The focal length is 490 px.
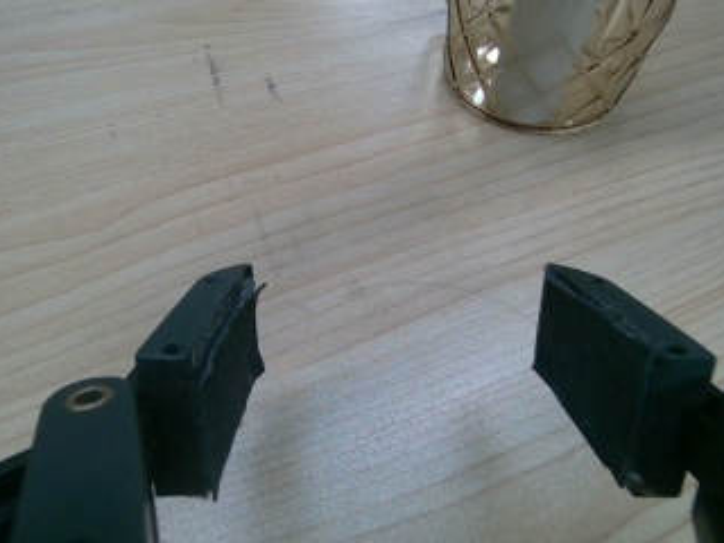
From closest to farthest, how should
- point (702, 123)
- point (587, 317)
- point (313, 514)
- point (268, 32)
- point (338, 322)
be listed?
point (587, 317), point (313, 514), point (338, 322), point (702, 123), point (268, 32)

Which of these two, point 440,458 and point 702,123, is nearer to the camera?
point 440,458

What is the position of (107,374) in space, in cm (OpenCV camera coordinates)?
(-7.0, 2.8, 13.2)

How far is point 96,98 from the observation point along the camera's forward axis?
0.636ft

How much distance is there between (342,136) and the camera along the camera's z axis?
0.603ft

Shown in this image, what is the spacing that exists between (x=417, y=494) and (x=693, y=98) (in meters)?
0.19

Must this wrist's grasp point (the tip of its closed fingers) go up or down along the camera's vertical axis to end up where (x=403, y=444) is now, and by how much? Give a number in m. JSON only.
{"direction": "down", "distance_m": 0.036}

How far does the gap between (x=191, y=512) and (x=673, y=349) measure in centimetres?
10.5

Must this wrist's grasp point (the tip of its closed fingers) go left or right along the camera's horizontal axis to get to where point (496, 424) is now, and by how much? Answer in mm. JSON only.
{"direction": "right", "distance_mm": 28}

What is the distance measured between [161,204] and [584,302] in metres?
0.14

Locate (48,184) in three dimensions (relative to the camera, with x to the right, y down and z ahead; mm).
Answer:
(-111, -31, 169)

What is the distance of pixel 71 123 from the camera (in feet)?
0.61

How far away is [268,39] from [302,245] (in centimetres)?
11.4

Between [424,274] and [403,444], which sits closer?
[403,444]

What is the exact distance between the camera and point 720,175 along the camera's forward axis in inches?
6.90

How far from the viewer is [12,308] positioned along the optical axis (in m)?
0.14

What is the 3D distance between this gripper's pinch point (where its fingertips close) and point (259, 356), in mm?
39

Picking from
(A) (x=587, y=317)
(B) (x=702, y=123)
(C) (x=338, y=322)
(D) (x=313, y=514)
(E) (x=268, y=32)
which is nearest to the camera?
(A) (x=587, y=317)

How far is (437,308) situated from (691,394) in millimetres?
79

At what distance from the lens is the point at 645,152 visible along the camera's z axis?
181mm

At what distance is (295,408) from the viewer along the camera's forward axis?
0.420ft

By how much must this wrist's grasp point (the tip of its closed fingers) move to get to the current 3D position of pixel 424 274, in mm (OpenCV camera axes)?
(13, -6, 37)

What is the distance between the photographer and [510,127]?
0.19m

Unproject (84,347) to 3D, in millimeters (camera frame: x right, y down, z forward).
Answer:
(-79, 22, 136)

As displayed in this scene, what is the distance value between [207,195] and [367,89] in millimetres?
80

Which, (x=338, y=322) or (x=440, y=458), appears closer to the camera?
(x=440, y=458)

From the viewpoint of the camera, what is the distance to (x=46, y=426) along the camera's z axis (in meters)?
0.06
